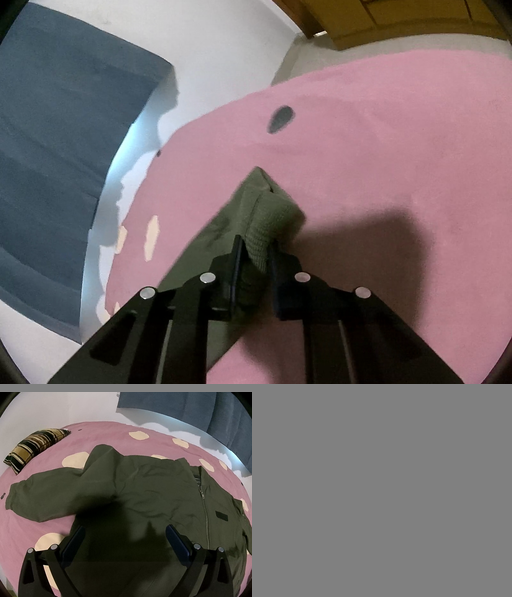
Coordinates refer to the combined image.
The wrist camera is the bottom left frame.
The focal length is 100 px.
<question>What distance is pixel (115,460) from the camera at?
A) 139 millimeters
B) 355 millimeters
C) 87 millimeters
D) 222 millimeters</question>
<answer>D)</answer>
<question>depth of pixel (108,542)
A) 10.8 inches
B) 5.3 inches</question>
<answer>B)</answer>
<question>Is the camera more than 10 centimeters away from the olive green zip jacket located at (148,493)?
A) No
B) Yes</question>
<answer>B)</answer>
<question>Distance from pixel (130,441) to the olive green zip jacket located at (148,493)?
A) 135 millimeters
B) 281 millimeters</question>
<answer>B)</answer>
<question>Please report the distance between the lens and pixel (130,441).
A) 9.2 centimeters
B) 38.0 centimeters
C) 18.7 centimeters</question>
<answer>B)</answer>
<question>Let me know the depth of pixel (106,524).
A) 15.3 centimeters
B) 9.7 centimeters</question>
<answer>A)</answer>
